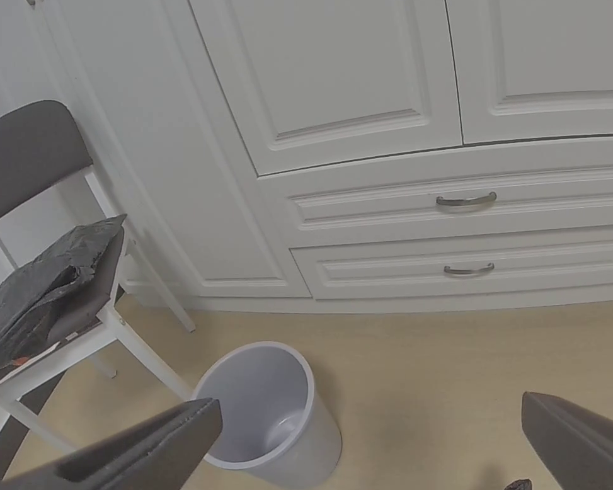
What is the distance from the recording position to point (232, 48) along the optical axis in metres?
0.506

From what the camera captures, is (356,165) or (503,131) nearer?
(503,131)

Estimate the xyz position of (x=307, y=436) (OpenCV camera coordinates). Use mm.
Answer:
(-7, 287, 453)

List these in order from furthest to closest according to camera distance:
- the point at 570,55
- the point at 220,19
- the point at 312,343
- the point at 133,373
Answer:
the point at 133,373 → the point at 312,343 → the point at 220,19 → the point at 570,55

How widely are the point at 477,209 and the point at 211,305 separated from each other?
0.852m

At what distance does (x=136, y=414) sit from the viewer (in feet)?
2.778

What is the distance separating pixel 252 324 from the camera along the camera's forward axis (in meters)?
0.986

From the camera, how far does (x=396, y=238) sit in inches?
25.46

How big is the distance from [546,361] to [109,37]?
1.137 meters

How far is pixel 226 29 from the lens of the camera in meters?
0.486

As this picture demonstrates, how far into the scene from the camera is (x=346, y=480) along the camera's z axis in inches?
21.52

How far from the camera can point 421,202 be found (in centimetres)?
57.1

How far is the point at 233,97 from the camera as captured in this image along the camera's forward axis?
565 mm

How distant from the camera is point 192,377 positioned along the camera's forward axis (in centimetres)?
89.7

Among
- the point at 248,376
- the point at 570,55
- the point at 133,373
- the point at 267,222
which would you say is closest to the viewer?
the point at 570,55

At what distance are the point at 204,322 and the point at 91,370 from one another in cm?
48.7

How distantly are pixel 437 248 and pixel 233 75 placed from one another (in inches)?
20.29

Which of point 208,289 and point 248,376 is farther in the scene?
point 208,289

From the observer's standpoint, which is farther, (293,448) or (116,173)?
(116,173)

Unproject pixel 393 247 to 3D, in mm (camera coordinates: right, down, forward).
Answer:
(184, 6, 672)

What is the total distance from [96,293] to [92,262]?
5.3cm

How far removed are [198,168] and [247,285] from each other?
0.363m

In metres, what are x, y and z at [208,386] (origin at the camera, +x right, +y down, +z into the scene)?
(-0.183, 0.255, 0.568)
